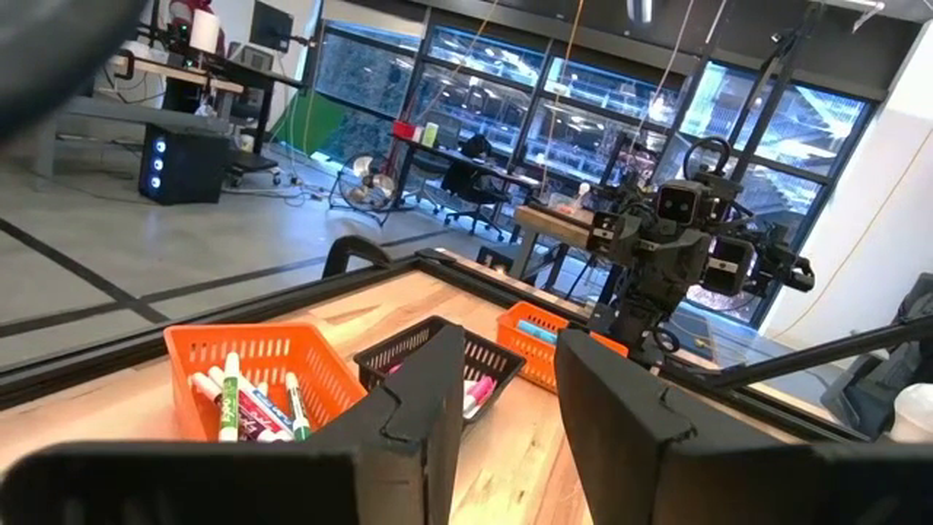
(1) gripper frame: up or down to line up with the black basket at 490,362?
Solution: down
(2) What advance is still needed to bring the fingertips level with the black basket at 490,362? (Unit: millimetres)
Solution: 333
